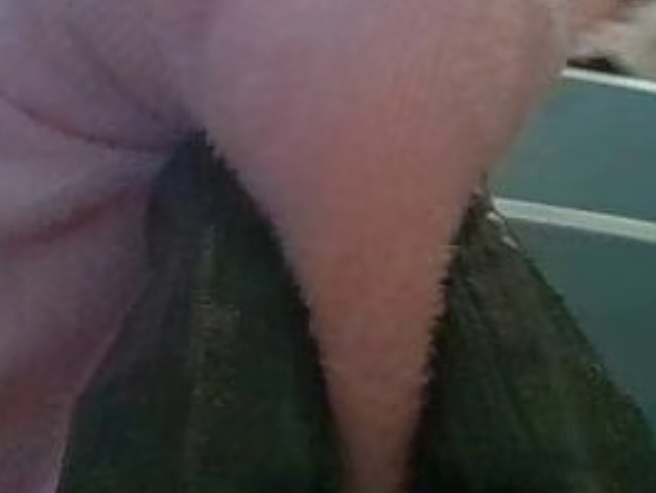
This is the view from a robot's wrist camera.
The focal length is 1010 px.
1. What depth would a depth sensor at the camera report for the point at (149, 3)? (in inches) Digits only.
3.1
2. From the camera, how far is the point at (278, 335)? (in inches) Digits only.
2.5
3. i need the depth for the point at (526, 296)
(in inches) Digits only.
2.6
